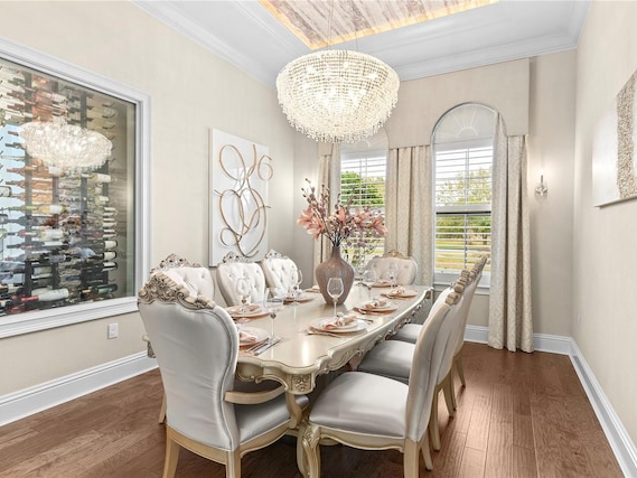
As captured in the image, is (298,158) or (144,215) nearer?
(144,215)

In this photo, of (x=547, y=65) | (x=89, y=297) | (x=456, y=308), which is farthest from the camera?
(x=547, y=65)

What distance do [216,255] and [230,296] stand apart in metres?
1.19

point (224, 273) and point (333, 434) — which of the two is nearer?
point (333, 434)

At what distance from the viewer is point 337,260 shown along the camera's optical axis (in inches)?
107

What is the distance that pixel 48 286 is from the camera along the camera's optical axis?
2762 millimetres

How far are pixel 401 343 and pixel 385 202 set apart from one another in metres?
2.44

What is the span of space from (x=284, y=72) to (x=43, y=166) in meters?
1.85

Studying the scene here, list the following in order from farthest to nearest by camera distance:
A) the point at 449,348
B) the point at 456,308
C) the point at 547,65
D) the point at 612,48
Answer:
the point at 547,65
the point at 612,48
the point at 449,348
the point at 456,308

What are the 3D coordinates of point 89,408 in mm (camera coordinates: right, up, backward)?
(-1594, -1176, -2717)

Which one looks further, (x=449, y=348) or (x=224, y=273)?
(x=224, y=273)

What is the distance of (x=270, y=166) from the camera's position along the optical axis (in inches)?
192

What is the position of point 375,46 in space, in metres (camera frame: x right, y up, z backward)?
(0.62, 2.08, -4.15)

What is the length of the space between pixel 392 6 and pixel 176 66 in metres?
2.07

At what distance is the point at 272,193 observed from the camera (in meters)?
4.95

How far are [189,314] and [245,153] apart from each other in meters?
3.31

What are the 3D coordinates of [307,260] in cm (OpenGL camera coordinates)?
(-15, -29, -532)

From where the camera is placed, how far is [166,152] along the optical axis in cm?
354

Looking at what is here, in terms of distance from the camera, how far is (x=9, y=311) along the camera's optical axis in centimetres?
255

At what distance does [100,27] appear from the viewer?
2.98m

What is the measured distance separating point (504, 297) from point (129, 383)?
144 inches

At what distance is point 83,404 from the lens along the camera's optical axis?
2.77 m

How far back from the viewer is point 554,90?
392 cm
